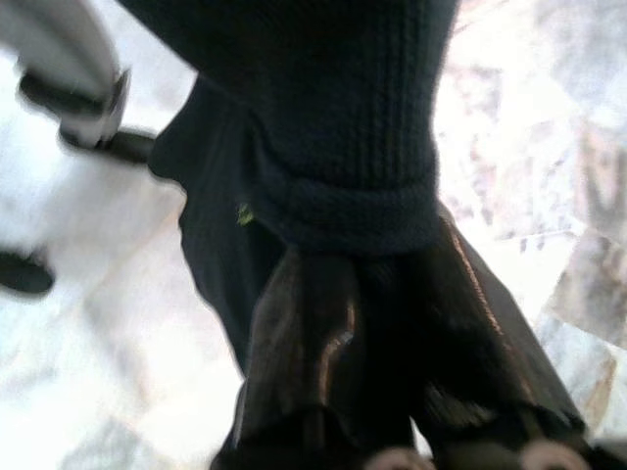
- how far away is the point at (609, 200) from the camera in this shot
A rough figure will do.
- 1159 millimeters.
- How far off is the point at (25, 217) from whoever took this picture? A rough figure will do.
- 706 millimeters.
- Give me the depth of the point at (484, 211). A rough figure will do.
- 1025 millimeters.
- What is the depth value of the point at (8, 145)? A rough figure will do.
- 698 millimeters.
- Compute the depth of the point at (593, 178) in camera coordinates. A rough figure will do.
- 1142 millimeters.
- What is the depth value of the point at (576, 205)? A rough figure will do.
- 1120 millimeters.
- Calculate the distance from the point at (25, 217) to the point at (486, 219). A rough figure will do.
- 1020 millimeters.
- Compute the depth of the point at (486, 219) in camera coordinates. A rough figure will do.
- 1026 millimeters.
